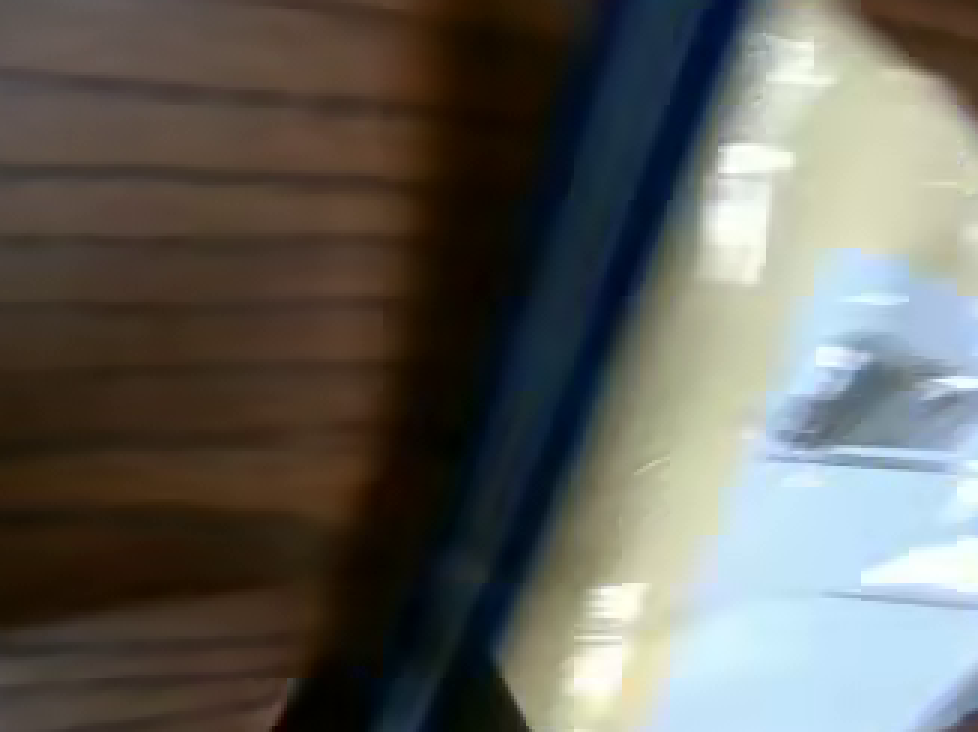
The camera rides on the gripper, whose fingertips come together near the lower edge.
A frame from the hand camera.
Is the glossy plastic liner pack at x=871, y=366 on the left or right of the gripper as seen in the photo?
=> right
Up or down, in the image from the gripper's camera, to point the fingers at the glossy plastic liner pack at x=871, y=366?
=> up
